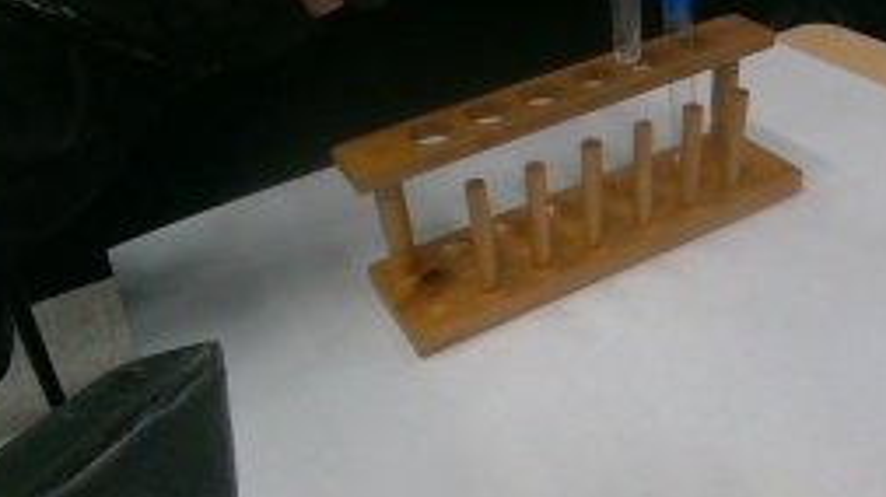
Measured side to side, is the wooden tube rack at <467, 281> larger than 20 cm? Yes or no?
No
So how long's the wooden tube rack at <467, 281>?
~19.8 cm
